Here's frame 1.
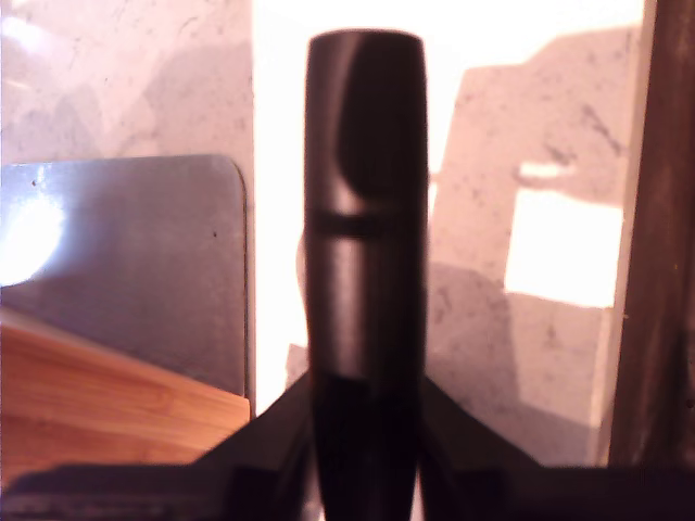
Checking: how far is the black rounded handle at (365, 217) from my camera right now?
64 millimeters
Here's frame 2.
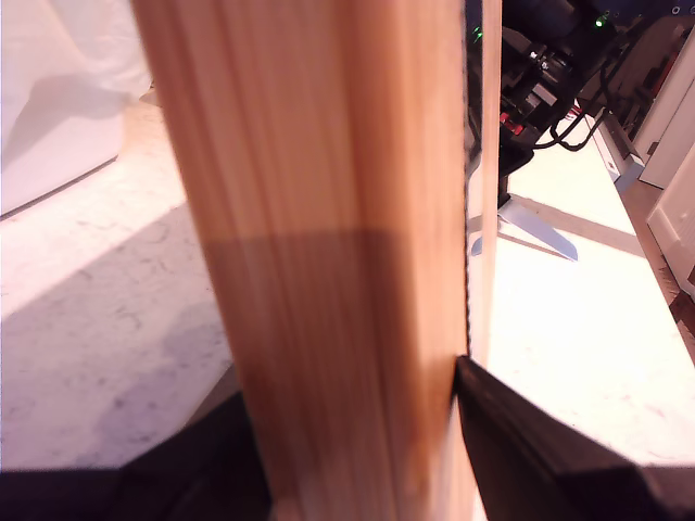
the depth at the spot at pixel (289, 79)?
61 millimeters
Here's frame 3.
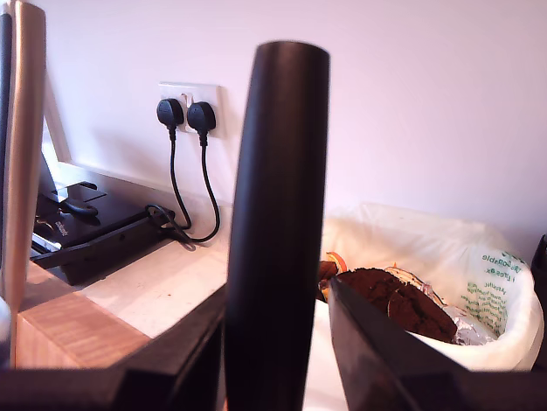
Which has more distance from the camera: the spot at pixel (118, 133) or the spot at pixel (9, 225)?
the spot at pixel (118, 133)
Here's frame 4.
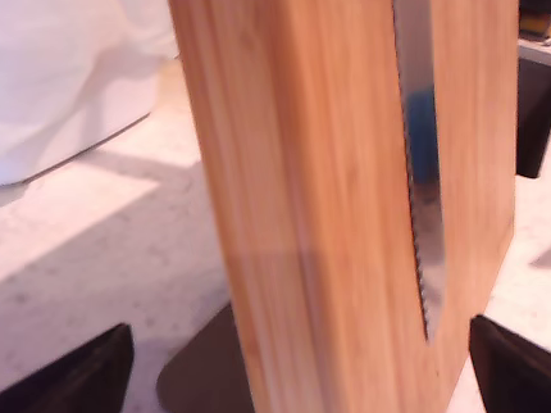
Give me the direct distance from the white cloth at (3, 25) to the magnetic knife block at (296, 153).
236 millimeters
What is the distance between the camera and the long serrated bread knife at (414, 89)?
181 millimeters
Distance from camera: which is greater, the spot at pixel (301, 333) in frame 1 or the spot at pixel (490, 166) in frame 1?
the spot at pixel (301, 333) in frame 1
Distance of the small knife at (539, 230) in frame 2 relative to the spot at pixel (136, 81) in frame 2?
352 millimeters
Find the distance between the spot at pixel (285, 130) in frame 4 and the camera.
126 millimeters
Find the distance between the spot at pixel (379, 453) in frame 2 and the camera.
88 millimeters
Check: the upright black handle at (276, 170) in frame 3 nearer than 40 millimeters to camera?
no
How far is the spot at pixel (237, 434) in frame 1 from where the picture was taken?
88 millimeters
